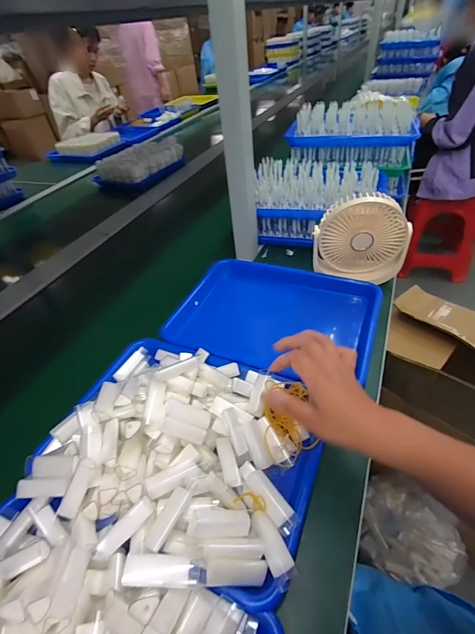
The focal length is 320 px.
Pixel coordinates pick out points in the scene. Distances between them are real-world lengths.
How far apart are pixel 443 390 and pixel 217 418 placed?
1.326 ft

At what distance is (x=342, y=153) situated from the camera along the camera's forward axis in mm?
825

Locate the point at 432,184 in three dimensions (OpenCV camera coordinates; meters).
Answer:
(0.826, -0.562, 1.348)

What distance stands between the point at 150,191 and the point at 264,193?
0.55 meters

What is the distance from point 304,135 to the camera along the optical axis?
82.4 centimetres

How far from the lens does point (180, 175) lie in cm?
121.5

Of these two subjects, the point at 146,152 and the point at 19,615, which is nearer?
the point at 19,615

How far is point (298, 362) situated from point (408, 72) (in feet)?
6.62

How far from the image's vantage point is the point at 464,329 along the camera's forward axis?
30.61 inches

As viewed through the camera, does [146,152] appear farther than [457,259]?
No

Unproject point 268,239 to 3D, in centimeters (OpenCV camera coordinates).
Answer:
(7.3, -18.1, 74.5)

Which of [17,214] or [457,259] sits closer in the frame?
[17,214]

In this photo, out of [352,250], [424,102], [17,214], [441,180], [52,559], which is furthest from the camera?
[424,102]

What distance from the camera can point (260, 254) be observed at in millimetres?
736

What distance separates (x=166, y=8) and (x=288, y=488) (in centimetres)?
228.0

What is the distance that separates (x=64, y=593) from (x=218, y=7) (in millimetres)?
688

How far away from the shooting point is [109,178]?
43.76 inches

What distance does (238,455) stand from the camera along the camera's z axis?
0.37 meters

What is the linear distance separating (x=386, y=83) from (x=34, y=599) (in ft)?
7.13

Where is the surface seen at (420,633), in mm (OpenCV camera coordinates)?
(184, 319, 319)

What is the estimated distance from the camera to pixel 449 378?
520 millimetres

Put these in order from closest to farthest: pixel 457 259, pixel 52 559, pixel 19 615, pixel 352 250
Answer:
pixel 19 615, pixel 52 559, pixel 352 250, pixel 457 259

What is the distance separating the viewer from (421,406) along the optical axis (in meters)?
0.62
